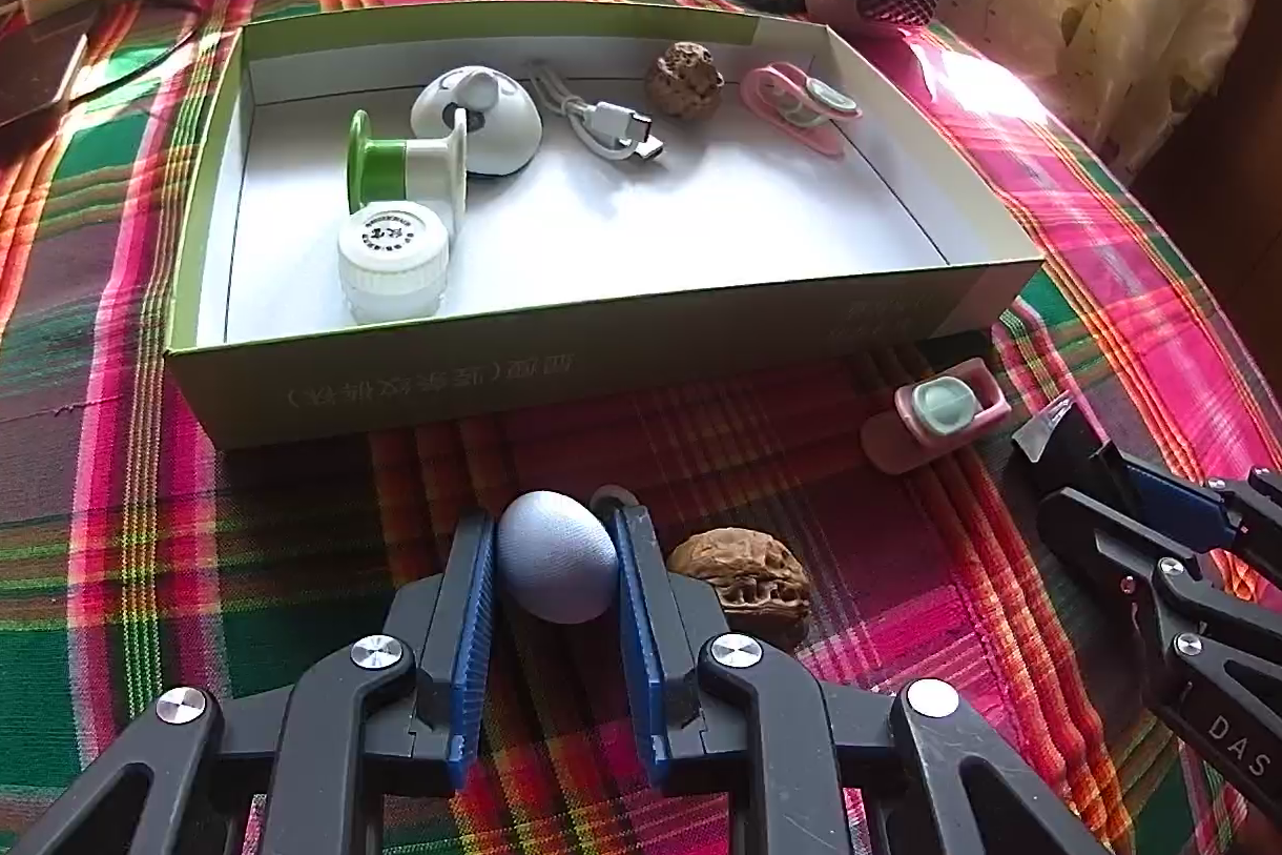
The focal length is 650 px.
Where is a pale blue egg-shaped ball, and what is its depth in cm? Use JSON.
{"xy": [559, 566], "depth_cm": 10.4}
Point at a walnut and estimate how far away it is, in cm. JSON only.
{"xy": [758, 579], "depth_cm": 10.7}
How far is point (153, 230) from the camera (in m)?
0.171
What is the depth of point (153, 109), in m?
0.209
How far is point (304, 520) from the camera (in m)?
0.126
